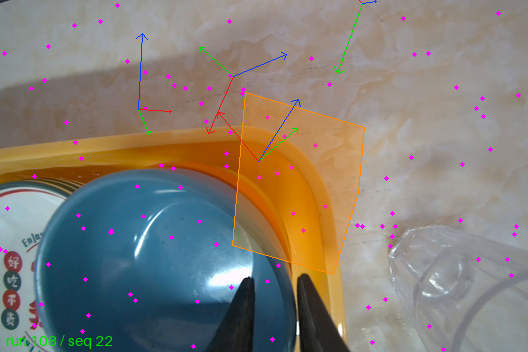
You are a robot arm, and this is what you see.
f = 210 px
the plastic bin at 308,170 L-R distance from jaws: Right 18 millimetres.
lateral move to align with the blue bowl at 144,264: Left 76 millimetres.
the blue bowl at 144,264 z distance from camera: 125 millimetres.
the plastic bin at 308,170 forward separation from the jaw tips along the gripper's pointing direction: 37 millimetres.
